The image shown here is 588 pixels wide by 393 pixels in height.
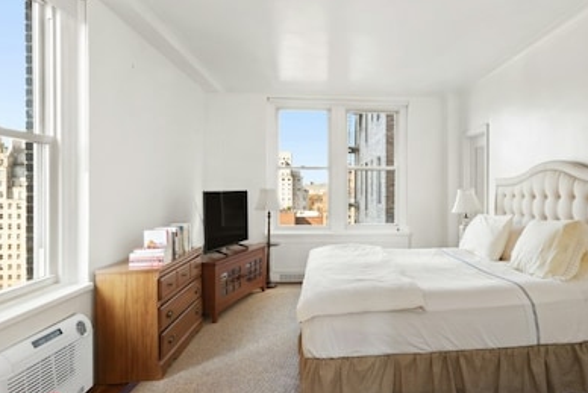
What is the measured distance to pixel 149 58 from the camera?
154 inches

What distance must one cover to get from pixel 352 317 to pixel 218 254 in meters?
2.52

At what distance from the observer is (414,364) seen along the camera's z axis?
6.96 feet

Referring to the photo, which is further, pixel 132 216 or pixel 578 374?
pixel 132 216

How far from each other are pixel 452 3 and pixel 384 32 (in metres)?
0.69

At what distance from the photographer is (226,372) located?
301cm

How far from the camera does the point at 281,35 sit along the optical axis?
359 centimetres

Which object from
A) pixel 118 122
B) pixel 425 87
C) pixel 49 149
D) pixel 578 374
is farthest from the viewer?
pixel 425 87

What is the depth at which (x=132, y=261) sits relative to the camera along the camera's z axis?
311 cm

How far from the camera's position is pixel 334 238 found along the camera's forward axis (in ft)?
18.4

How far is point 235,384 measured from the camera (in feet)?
9.22

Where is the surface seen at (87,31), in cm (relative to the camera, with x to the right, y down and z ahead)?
(-133, -109, 297)

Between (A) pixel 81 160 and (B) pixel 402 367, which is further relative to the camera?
(A) pixel 81 160

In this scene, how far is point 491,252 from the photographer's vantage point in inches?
123

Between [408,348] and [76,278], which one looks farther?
[76,278]

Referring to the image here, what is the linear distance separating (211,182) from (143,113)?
207 cm

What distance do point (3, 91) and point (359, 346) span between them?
2364mm

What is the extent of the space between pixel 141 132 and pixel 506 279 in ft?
10.3

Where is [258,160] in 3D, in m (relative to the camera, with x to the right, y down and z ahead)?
(-0.44, -0.49, 5.73)

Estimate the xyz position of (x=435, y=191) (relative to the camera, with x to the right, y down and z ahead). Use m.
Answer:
(2.01, -0.06, 5.51)

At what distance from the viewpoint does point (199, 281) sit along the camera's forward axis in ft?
13.2

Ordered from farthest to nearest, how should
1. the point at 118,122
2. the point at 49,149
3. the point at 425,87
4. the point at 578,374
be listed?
the point at 425,87 → the point at 118,122 → the point at 49,149 → the point at 578,374

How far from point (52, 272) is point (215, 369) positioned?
4.07 feet
